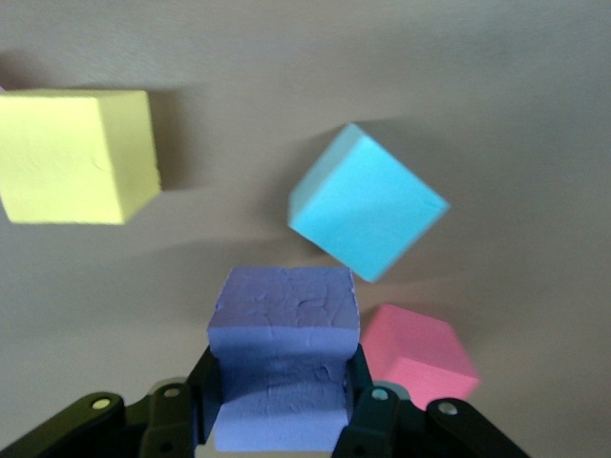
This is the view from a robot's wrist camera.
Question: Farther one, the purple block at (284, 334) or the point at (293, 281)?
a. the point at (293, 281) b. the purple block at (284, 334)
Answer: a. the point at (293, 281)

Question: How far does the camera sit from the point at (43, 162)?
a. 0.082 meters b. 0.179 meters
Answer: b. 0.179 meters

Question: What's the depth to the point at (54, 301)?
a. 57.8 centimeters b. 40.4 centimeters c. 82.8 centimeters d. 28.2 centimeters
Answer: d. 28.2 centimeters

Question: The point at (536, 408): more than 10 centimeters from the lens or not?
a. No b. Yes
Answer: b. Yes

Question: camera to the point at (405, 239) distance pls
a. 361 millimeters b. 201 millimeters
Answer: b. 201 millimeters

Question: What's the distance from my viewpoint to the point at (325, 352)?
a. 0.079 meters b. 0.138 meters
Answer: b. 0.138 meters

